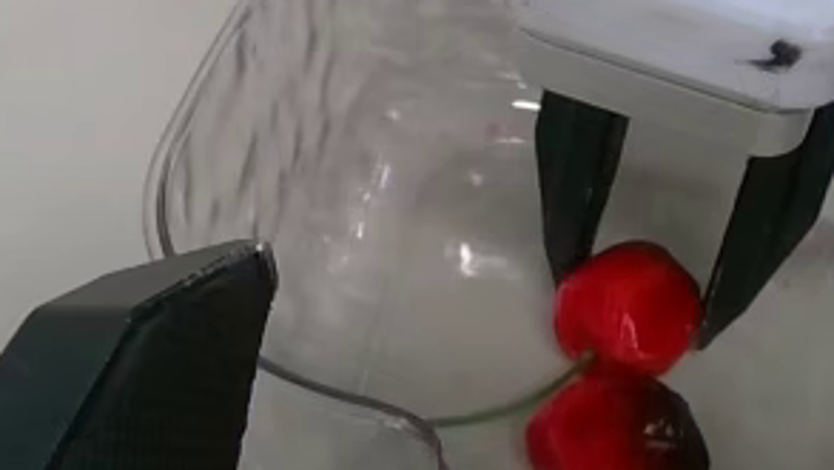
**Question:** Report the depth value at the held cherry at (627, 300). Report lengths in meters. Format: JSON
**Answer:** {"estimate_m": 0.215}

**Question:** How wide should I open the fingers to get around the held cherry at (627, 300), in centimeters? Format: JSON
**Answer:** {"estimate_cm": 2.8}

